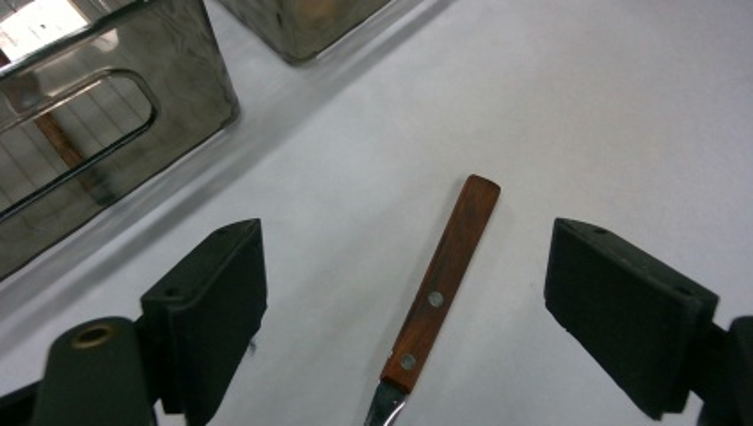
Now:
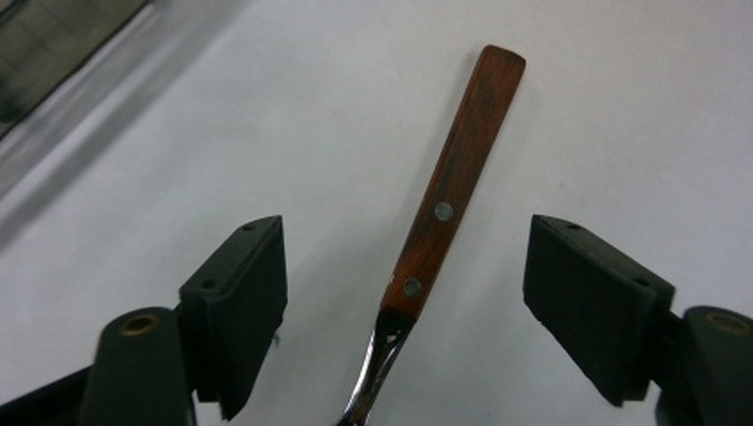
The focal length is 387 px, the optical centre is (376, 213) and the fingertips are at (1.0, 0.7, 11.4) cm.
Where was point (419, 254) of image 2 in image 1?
[415, 333]
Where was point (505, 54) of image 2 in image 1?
[485, 181]
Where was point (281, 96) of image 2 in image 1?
[312, 200]
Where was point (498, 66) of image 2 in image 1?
[479, 190]
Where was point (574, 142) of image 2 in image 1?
[541, 251]
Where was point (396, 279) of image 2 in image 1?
[395, 354]
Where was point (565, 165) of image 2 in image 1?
[534, 269]
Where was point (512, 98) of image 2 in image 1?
[490, 214]
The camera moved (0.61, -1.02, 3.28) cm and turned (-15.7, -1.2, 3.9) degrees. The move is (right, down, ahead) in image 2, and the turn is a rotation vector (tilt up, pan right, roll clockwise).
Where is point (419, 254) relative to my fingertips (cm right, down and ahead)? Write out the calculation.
Same point in image 1: (415, 333)
Lens distortion: small
Corrected for the turn = (415, 333) rotated by (15.7, 1.2, -3.9) degrees = (426, 221)
Parallax in y = 221 − 254 = -33 px
Pixels from centre = 221 − 213 = 8 px
Depth = (focal length × move down − pixels from centre × move ahead) ÷ parallax = (387 × (-1.02) − 8 × 3.28) ÷ (-33) = (-394.74 − 26.24) ÷ (-33) = -420.98 ÷ (-33) = 12.8 cm
Right of the camera = (x − centre x) × depth ÷ focal length = (419 − 376) × 12.8 ÷ 387 = 1.4 cm
Down from the camera = (y − centre y) × depth ÷ focal length = (254 − 213) × 12.8 ÷ 387 = 1.4 cm
From the fingertips = (right, down, depth) − fingertips = (1.4, 1.4, 12.8) − (1.0, 0.7, 11.4) = (0.4, 0.7, 1.4) cm
Would the fingertips close on that exact spot? maybe
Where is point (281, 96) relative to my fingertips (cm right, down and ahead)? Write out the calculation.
Same point in image 1: (312, 200)
Lens distortion: small
Corrected for the turn = (312, 200) rotated by (15.7, 1.2, -3.9) degrees = (313, 95)
Parallax in x = 313 − 281 = 32 px
Pixels from centre = 313 − 376 = -63 px
Depth = (focal length × move right − pixels from centre × move ahead) ÷ parallax = (387 × 0.61 − (-63) × 3.28) ÷ 32 = (236.07 − (-206.64)) ÷ 32 = 442.71 ÷ 32 = 13.8 cm
Right of the camera = (x − centre x) × depth ÷ focal length = (281 − 376) × 13.8 ÷ 387 = -3.4 cm
Down from the camera = (y − centre y) × depth ÷ focal length = (96 − 213) × 13.8 ÷ 387 = -4.2 cm
From the fingertips = (right, down, depth) − fingertips = (-3.4, -4.2, 13.8) − (1.0, 0.7, 11.4) = (-4.4, -4.9, 2.4) cm
Would the fingertips close on that exact spot? no
